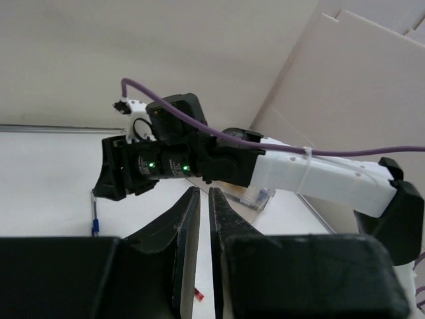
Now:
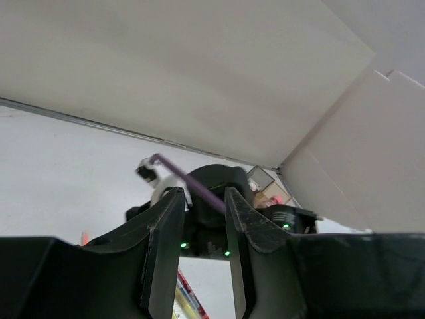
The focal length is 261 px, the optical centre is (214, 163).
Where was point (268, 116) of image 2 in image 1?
[226, 82]
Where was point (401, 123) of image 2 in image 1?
[356, 63]
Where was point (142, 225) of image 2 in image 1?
on the gripper
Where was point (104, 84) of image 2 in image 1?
[40, 83]
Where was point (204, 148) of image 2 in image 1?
hidden
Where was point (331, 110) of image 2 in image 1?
[288, 63]
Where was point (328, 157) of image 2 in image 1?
[293, 111]
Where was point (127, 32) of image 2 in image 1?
[48, 19]
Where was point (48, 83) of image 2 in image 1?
out of view
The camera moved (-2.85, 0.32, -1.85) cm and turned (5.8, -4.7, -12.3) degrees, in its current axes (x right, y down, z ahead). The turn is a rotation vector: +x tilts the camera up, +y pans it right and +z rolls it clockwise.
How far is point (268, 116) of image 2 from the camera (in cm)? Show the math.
Match in image 1: (226, 82)
Lens distortion: small
Without the rotation = (226, 82) rotated by (-5.8, 4.7, 12.3) degrees = (261, 116)
Disparity in x = 261 − 268 = -7 px, too small to triangulate
Depth ≈ 91.2 cm
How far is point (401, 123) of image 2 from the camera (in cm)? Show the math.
Match in image 1: (356, 63)
Lens distortion: small
Without the rotation = (356, 63) rotated by (-5.8, 4.7, 12.3) degrees = (397, 123)
Disparity in x = 397 − 401 = -4 px, too small to triangulate
Depth ≈ 79.0 cm
